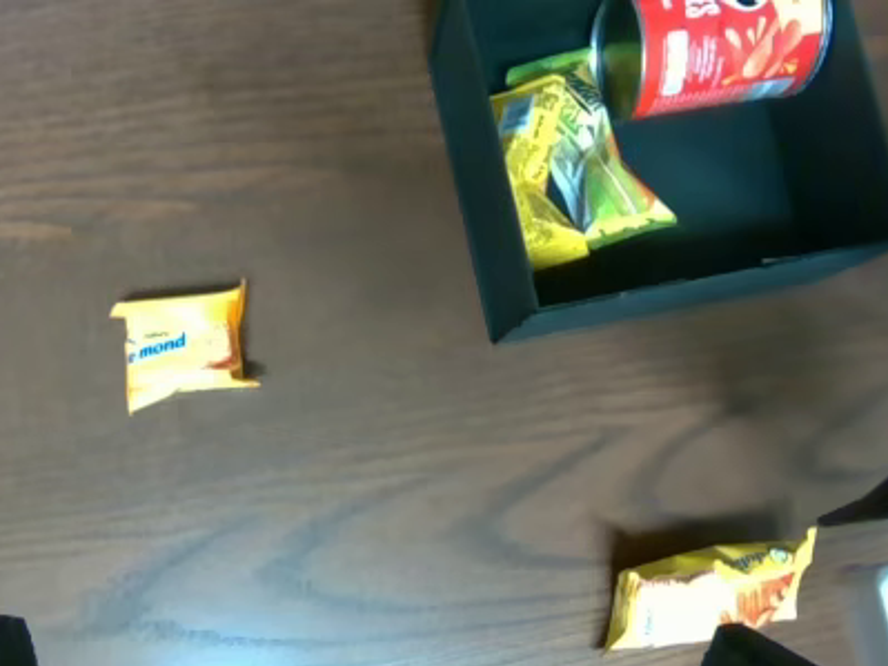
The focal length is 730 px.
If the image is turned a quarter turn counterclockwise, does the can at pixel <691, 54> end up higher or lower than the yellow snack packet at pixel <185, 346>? higher
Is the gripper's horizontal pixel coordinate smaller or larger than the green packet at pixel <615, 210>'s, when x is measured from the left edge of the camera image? smaller
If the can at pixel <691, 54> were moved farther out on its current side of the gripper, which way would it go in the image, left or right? right
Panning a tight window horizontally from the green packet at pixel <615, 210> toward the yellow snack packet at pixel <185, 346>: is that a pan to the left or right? left
